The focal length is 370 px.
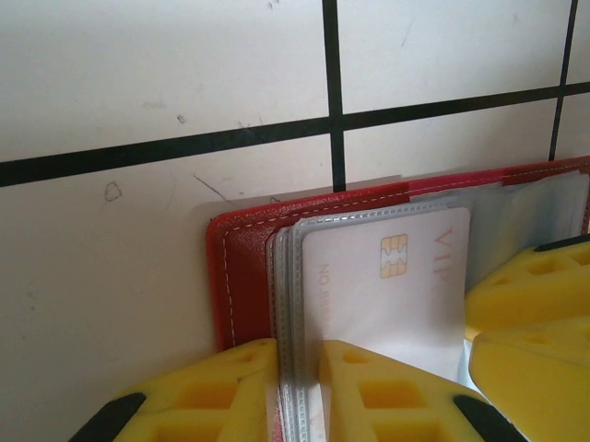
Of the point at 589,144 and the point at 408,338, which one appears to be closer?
the point at 408,338

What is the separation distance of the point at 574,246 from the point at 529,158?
1.37 inches

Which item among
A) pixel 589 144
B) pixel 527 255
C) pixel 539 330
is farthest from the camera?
pixel 589 144

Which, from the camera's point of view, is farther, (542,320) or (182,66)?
(542,320)

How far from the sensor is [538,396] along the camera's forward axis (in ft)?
0.270

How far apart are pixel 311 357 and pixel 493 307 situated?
0.060m

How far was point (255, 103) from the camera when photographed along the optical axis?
7.7cm

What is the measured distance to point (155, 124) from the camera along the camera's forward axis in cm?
6.9

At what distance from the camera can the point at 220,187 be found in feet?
0.257

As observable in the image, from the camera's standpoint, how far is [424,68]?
0.320 feet

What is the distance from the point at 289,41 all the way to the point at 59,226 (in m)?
0.059

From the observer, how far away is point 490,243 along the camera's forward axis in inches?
4.73

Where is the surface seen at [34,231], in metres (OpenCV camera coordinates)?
(-0.046, 0.001, 0.064)

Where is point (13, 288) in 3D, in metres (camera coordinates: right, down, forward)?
(-0.050, 0.012, 0.064)

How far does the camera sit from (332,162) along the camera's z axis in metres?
0.091

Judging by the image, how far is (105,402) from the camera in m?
0.078

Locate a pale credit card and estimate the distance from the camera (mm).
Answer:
(387, 295), 100 mm

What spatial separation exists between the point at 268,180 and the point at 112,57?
0.038 meters
